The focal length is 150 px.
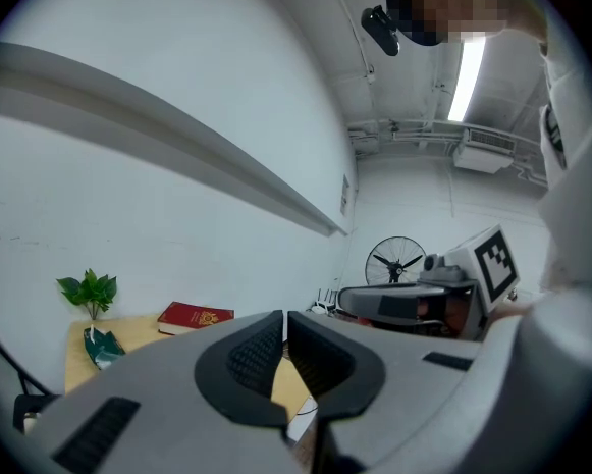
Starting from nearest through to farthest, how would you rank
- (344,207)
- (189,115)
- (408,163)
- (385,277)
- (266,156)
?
(189,115)
(266,156)
(385,277)
(344,207)
(408,163)

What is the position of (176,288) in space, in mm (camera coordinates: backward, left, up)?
(-549, 522, -233)

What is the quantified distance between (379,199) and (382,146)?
1.101 m

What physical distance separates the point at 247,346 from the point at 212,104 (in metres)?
0.707

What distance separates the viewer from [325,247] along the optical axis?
86.70 inches

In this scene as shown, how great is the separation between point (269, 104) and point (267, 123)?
12.8 centimetres

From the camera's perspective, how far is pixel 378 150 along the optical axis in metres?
2.614

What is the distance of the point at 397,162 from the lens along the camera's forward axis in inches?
103.92

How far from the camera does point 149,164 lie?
39.3 cm

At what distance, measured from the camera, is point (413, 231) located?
7.907ft

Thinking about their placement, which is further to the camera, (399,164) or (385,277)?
(399,164)

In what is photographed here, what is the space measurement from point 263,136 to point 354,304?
811 millimetres

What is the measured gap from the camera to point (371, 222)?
2730 mm

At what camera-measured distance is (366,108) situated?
69.91 inches

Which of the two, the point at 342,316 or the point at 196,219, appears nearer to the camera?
the point at 196,219

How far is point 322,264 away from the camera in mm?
2188

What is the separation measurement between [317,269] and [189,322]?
68.30 inches

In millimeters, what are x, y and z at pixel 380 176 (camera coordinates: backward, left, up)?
(-2765, -1696, 1190)

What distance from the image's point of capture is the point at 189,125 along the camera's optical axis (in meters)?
0.411

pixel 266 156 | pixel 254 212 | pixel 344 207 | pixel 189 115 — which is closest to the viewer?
pixel 189 115

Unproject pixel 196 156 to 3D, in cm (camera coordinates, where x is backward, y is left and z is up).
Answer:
(-55.1, 43.5, 35.7)

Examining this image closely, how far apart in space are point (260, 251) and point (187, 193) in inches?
23.22

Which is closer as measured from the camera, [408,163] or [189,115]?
[189,115]
